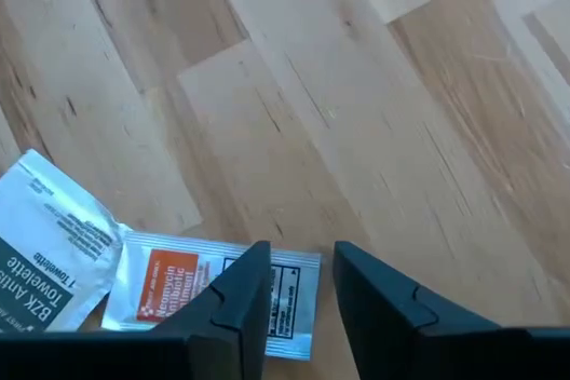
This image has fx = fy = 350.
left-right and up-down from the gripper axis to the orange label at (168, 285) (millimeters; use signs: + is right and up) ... -41, -4
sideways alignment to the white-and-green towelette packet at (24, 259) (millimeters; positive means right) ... -84
